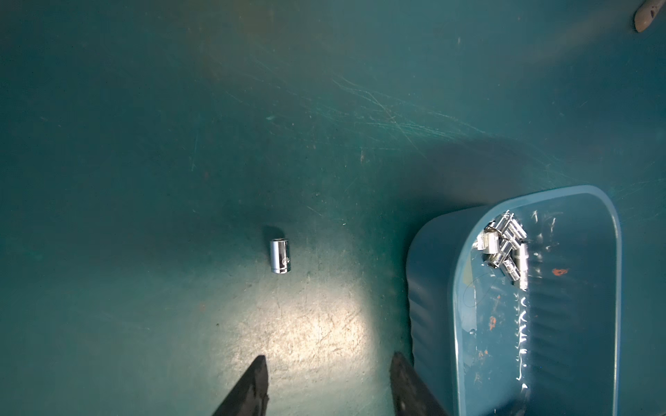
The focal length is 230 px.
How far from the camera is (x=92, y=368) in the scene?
135 millimetres

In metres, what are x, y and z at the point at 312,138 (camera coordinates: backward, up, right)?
(-0.163, 0.051, -0.012)

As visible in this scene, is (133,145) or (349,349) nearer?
(133,145)

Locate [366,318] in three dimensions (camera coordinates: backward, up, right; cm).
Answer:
(-18.6, -7.6, 2.9)

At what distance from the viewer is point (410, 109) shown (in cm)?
18.5

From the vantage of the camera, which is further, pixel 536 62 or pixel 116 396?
pixel 536 62

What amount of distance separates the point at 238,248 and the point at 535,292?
0.920 feet

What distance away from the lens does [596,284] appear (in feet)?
0.624

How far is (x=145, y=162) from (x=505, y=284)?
30.8 cm

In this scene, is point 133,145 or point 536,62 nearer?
point 133,145

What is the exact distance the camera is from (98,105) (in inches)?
5.01

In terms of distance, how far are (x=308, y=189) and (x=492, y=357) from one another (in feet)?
0.791

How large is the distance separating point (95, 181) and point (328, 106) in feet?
0.475

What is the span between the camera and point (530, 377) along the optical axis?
9.65 inches

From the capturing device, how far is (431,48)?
0.612 feet

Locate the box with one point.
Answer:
(618, 252)

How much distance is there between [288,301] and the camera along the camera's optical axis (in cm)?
16.6

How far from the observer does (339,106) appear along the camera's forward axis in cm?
16.7
